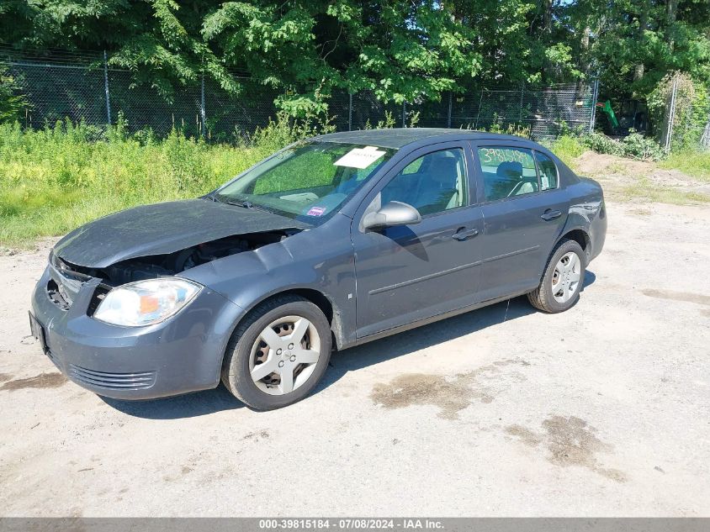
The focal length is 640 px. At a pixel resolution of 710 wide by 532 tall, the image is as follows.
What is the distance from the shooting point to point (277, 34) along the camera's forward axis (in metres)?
16.8

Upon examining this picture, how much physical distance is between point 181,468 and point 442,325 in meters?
2.78

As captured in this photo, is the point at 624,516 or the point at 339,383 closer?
the point at 624,516

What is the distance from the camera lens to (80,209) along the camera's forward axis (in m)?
9.00

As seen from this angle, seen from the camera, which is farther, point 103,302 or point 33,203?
point 33,203

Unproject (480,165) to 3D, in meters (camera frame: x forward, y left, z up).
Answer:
(5.00, -0.99, 0.79)

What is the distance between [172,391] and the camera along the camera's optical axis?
3583 millimetres

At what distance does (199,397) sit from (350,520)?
1.57m

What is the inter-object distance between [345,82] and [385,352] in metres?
15.4

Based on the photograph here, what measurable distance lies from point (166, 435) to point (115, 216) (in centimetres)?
175

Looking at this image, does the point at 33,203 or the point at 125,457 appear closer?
the point at 125,457

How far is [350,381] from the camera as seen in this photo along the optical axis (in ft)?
14.4

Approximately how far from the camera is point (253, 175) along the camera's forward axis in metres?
5.27

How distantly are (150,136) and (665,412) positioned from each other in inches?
534

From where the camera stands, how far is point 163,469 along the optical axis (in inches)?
131

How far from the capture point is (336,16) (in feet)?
61.3

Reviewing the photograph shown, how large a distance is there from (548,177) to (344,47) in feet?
53.7

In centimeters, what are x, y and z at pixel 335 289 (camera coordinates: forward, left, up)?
(404, 13, -15)

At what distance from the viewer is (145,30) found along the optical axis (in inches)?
697

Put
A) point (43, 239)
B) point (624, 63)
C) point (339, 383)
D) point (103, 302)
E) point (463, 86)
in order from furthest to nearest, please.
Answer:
point (624, 63), point (463, 86), point (43, 239), point (339, 383), point (103, 302)

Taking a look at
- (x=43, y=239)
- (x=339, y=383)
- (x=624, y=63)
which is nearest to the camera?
(x=339, y=383)

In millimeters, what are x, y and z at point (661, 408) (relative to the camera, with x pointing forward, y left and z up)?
(4069, -1959, -908)

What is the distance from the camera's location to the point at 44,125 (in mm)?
16381
